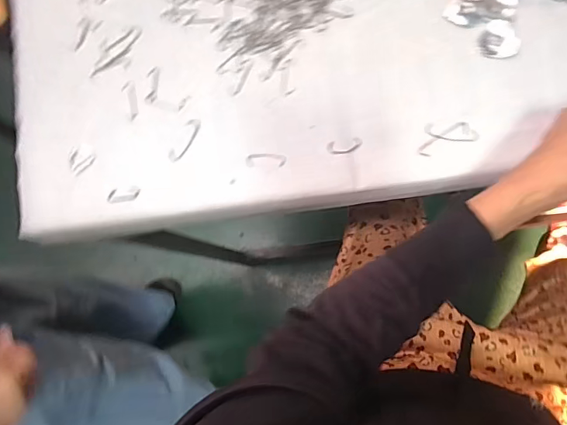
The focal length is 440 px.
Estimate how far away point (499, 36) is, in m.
0.44
